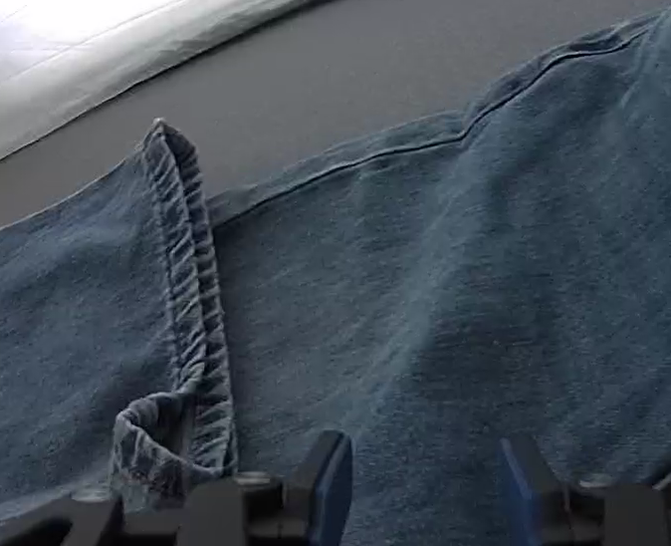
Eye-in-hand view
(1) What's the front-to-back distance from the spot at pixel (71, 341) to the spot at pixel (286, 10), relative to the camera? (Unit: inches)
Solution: That's about 7.1 inches.
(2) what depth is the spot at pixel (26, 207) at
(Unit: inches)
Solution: Looks like 18.6 inches.
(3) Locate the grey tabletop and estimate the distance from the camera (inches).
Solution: (315, 54), 18.4 inches
